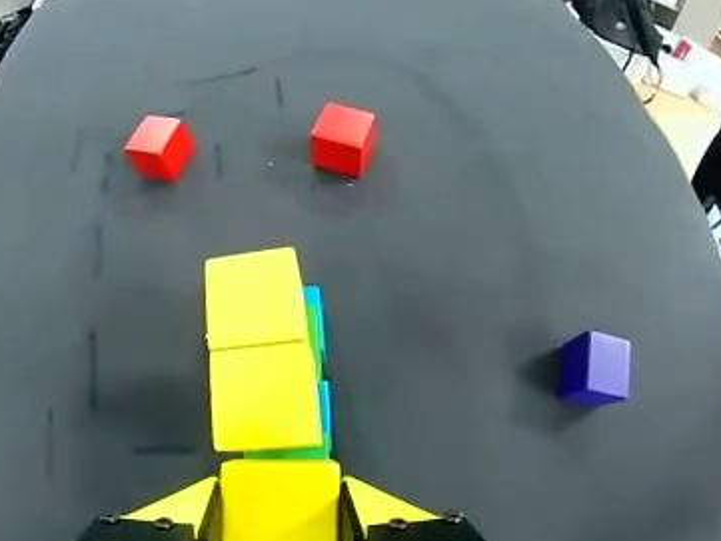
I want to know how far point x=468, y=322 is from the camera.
about 0.220 m
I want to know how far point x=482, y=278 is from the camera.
about 0.231 m
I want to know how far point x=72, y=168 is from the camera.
about 0.258 m
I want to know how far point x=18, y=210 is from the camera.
about 0.242 m
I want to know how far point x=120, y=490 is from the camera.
about 0.171 m
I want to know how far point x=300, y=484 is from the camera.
about 0.102 m
